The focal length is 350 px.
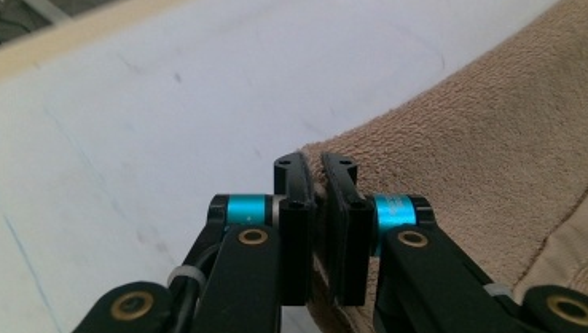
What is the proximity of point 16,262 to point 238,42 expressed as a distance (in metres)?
0.227

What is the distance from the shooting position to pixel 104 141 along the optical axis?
0.765 ft

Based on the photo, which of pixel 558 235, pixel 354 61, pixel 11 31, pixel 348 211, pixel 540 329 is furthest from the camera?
pixel 11 31

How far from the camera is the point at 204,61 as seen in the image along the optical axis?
0.286 meters

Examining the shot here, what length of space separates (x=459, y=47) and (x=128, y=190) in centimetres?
29.1

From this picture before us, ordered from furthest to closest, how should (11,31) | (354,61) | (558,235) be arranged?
1. (11,31)
2. (354,61)
3. (558,235)

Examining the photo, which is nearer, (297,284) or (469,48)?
(297,284)

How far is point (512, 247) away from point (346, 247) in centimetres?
15.1

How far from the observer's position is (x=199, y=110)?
253mm

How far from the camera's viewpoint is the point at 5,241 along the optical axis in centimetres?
19.0

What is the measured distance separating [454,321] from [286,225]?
41 mm

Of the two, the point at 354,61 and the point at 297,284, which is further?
the point at 354,61

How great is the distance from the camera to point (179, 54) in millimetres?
290

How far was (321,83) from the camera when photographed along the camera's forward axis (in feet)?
0.898

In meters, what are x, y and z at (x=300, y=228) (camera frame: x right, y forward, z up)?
(0.001, 0.083, -0.015)

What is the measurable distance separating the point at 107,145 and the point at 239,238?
0.200 m

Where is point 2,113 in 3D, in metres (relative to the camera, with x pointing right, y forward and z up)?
(-0.217, 0.246, 0.039)

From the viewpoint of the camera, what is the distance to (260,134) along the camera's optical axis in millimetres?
241

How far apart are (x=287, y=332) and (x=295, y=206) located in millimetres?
109

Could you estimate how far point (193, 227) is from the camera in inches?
7.82

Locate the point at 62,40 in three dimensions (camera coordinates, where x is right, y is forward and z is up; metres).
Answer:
(-0.210, 0.303, 0.114)

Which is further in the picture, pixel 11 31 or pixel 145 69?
pixel 11 31

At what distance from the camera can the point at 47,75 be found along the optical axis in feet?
0.890
